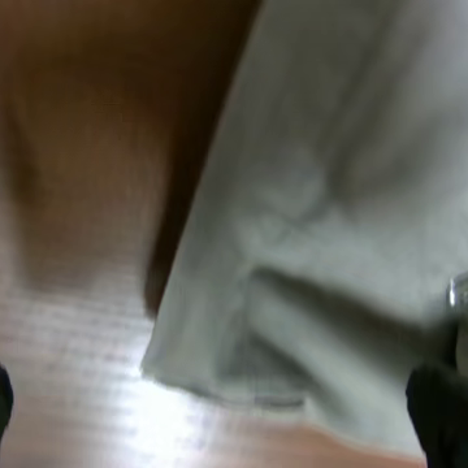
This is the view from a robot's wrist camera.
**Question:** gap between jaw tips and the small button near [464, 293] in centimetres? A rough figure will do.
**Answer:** 12

